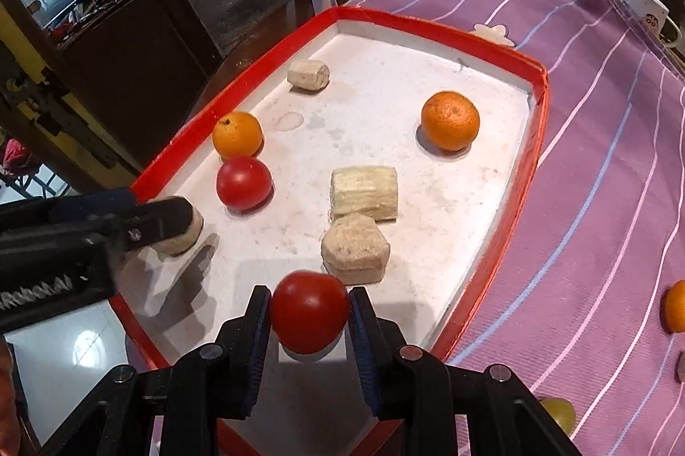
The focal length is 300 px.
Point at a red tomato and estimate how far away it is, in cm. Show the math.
Location: (310, 306)
Edges: (270, 303), (346, 322)
Size in the image = sqrt((346 - 270)^2 + (322 - 303)^2) = 78 px
Physical size: about 3.0 cm
Depth = focal length * physical size / size in the image = 300 * 3.0 / 78 = 11.5 cm
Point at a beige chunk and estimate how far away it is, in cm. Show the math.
Location: (356, 250)
Edges: (321, 254), (389, 244)
Size in the image = sqrt((389 - 321)^2 + (254 - 244)^2) = 69 px
Physical size: about 2.9 cm
Depth = focal length * physical size / size in the image = 300 * 2.9 / 69 = 12.6 cm
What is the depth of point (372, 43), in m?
0.24
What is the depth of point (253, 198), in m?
0.17
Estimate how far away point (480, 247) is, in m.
0.14
